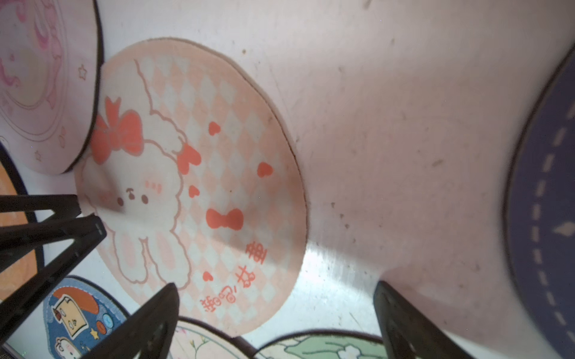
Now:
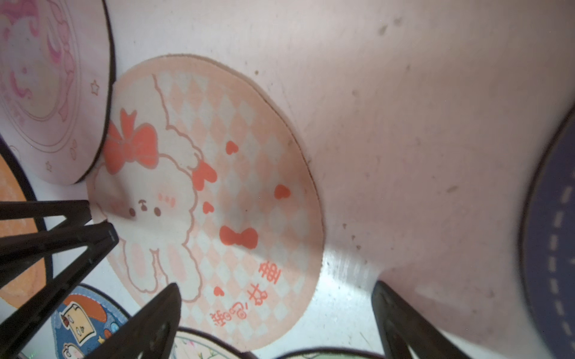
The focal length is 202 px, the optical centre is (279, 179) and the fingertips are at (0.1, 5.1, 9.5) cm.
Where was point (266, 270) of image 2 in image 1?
[253, 250]
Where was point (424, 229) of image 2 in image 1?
[411, 205]
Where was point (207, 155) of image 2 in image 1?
[191, 138]
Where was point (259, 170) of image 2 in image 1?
[242, 149]
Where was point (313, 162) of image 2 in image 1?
[301, 141]
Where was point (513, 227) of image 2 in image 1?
[497, 198]
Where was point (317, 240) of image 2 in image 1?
[301, 216]
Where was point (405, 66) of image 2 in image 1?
[389, 40]
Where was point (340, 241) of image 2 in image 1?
[328, 219]
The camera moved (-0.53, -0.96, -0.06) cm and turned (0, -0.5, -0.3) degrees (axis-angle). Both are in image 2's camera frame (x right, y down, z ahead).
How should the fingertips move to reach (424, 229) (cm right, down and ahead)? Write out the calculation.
Match in image 1: (411, 205)
Lens distortion: small
Corrected for the turn = (411, 205) rotated by (0, 0.5, 0.3) degrees = (413, 206)
Parallax in y = 206 - 229 = -23 px
Pixels from centre = 206 - 179 = 27 px
Depth = (focal length · move down - pixels from centre · move ahead) / parallax = (202 · (-0.96) - 27 · (-0.06)) / (-23) = (-193.92 - (-1.62)) / (-23) = -192.3 / (-23) = 8.4 cm
Right of the camera ≈ 6.0 cm
Down from the camera ≈ 1.9 cm
From the fingertips = (right, down, depth) - fingertips = (6.0, 1.9, 8.4) - (0.1, 5.1, 9.5) = (5.9, -3.2, -1.1) cm
Between the fingers? no
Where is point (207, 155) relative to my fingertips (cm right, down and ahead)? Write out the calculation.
Match in image 1: (191, 138)
Lens distortion: small
Corrected for the turn = (191, 138) rotated by (0, 0.5, 0.3) degrees = (193, 138)
Parallax in y = 138 - 155 = -17 px
Pixels from centre = 138 - 179 = -41 px
Depth = (focal length · move down - pixels from centre · move ahead) / parallax = (202 · (-0.96) - (-41) · (-0.06)) / (-17) = (-193.92 - 2.46) / (-17) = -196.38 / (-17) = 11.6 cm
Right of the camera = (x - centre x) · depth / focal length = (207 - 279) · 11.6 / 202 = -4.1 cm
Down from the camera = (y - centre y) · depth / focal length = (155 - 179) · 11.6 / 202 = -1.4 cm
From the fingertips = (right, down, depth) - fingertips = (-4.1, -1.4, 11.6) - (0.1, 5.1, 9.5) = (-4.2, -6.5, 2.1) cm
Between the fingers? no
